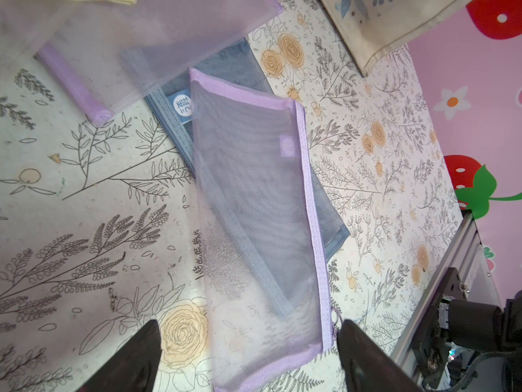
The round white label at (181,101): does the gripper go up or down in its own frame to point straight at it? You'd move up.
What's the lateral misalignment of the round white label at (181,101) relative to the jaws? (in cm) 5.6 centimetres to the left, roughly.
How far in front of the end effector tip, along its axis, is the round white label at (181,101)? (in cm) Roughly 12.4 centimetres.
